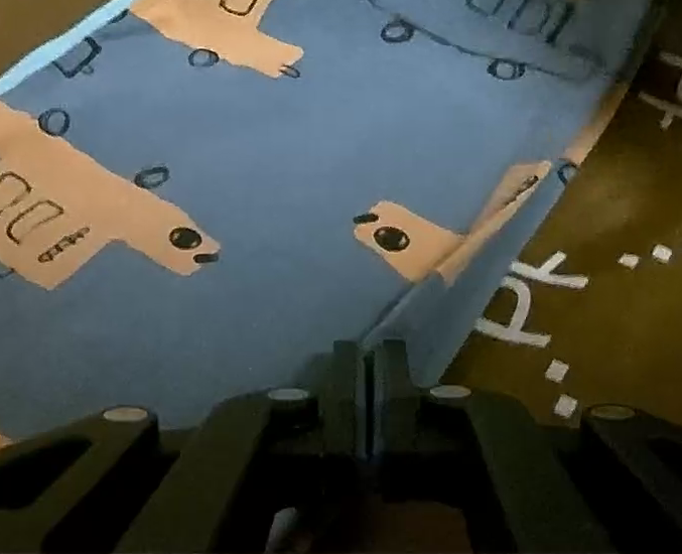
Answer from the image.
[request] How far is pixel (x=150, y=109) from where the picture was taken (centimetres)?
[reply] 22.5 centimetres.
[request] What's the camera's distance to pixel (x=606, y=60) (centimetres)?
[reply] 22.6 centimetres.
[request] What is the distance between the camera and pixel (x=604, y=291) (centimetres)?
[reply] 17.4 centimetres.
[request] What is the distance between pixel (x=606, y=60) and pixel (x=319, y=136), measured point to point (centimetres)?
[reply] 9.8 centimetres.
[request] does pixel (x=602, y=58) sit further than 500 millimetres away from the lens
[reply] No.
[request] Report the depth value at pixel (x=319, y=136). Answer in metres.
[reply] 0.216 metres.
